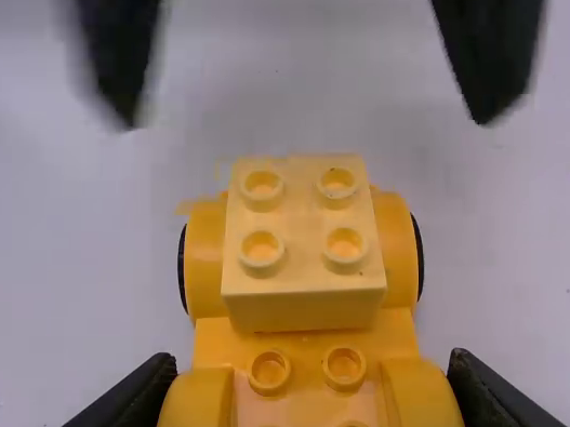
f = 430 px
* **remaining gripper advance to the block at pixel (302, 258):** 0.6 cm.
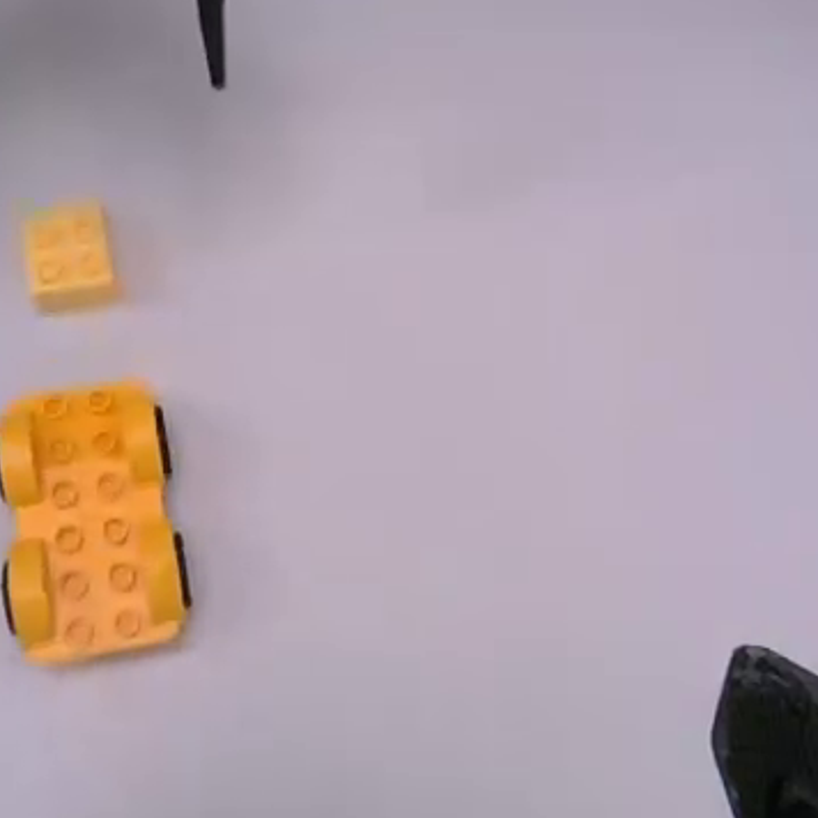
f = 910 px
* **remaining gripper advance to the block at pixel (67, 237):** 27.4 cm.
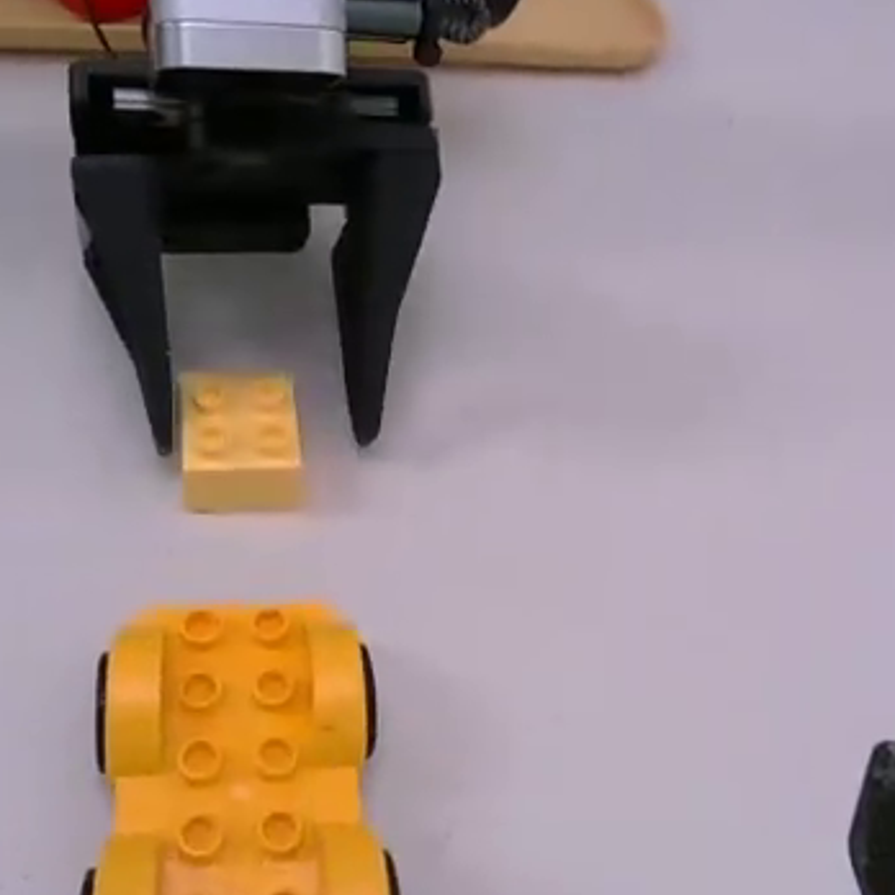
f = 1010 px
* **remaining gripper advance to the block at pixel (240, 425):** 18.2 cm.
